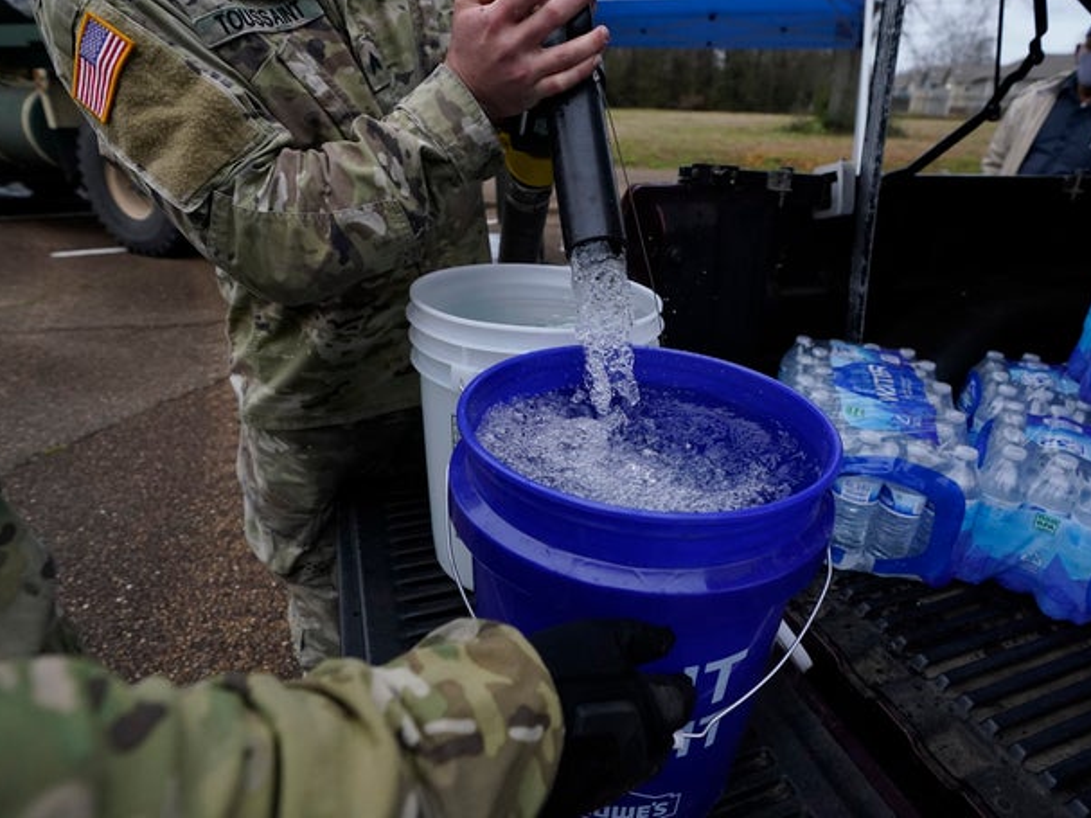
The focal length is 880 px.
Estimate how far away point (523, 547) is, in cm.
62.0
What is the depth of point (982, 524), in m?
1.054
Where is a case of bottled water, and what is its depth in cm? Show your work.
Location: (890, 455)
Edges: (847, 342), (937, 585)
Size in the image = √((937 - 847)² + (585 - 342)²) = 259 px
True size ≈ 31.7 cm
Distance = focal length × true size / size in the image = 880 × 31.7 / 259 = 107.7 cm
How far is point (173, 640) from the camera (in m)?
1.487
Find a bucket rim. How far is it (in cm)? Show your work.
Location: (653, 513)
Edges: (459, 426), (840, 462)
Size in the image = √((840 - 459)² + (462 - 426)²) = 383 px
True size ≈ 26.3 cm
Distance = focal length × true size / size in the image = 880 × 26.3 / 383 = 60.4 cm
